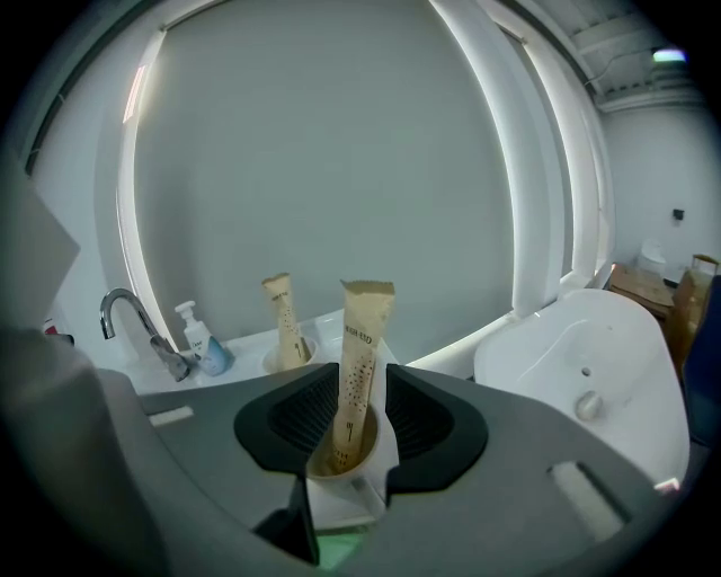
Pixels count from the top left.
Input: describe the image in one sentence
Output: A wrist or hand-held gripper camera looks over a bathroom-like setup, with tan paper packets standing in white cups, a tap and a pump bottle to the left, a white basin to the right, and a large backlit grey panel behind.
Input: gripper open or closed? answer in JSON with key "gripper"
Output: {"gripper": "open"}
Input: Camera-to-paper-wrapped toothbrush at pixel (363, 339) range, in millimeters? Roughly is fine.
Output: 106 mm
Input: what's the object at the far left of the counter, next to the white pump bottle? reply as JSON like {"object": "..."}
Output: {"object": "chrome faucet"}
